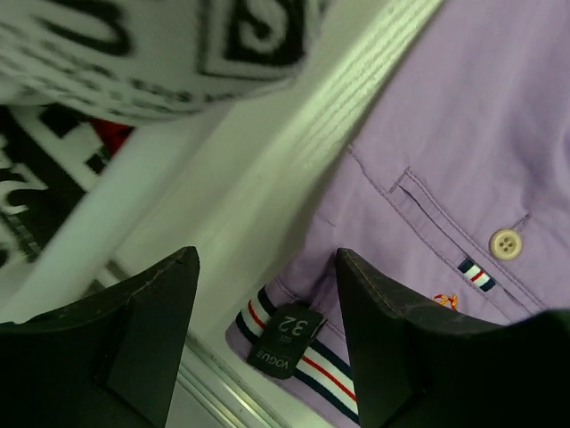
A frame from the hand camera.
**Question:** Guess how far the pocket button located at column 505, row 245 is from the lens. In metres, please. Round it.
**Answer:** 0.17 m

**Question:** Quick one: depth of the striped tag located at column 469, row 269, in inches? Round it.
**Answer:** 7 in

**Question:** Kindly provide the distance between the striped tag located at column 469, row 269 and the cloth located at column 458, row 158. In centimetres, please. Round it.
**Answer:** 5 cm

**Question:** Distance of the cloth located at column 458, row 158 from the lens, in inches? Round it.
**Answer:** 7 in

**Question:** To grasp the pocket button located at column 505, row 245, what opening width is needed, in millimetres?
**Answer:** 15 mm

